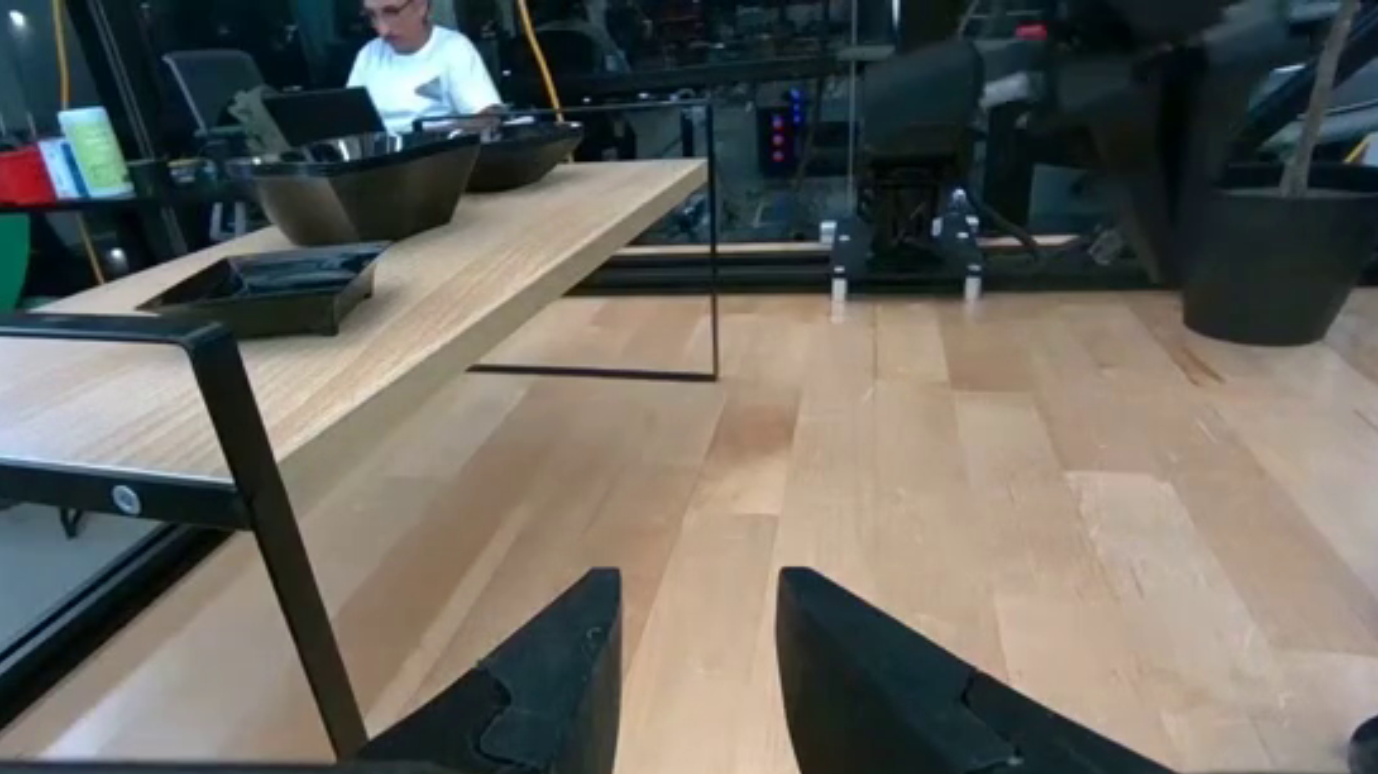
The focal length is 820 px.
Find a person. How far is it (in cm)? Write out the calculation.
Location: (408, 51)
Edges: (350, 74), (473, 45)
Size in pixels = √((473 − 350)² + (74 − 45)²) = 126 px
Real size ≈ 40.9 cm
Depth = focal length × real size / size in pixels = 820 × 40.9 / 126 = 266.2 cm
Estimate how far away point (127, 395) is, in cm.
22.1
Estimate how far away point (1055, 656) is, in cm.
30.2
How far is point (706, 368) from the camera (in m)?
0.596
